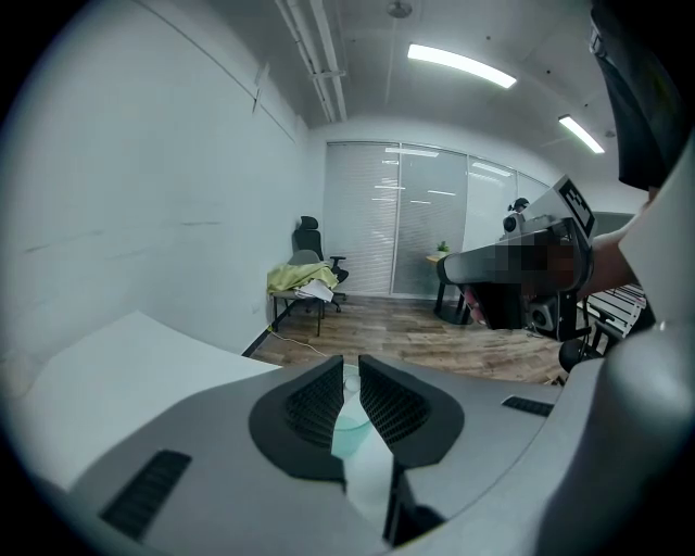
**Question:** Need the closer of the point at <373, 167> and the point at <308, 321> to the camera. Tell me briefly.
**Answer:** The point at <308, 321> is closest.

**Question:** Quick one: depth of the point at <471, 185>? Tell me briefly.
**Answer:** The camera is 1.92 m from the point at <471, 185>.

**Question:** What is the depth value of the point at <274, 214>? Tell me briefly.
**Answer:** That's 1.46 m.

